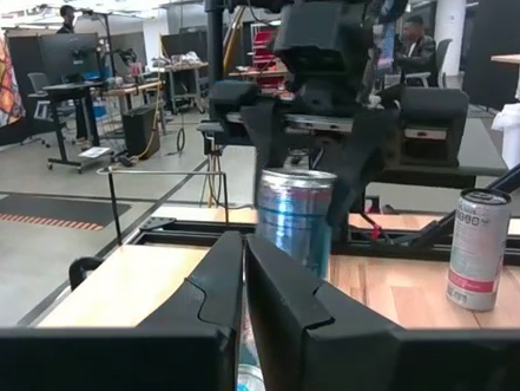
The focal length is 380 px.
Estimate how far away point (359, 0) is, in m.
0.28
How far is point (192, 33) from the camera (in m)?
5.34
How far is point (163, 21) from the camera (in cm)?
543.1
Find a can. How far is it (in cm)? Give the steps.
Position in the image: (484, 206)
Edges: (467, 308), (487, 189)
Size in the image = √((487 - 467)² + (308 - 189)²) = 121 px
Real size ≈ 16.1 cm
Depth = focal length × real size / size in the image = 380 × 16.1 / 121 = 50.6 cm
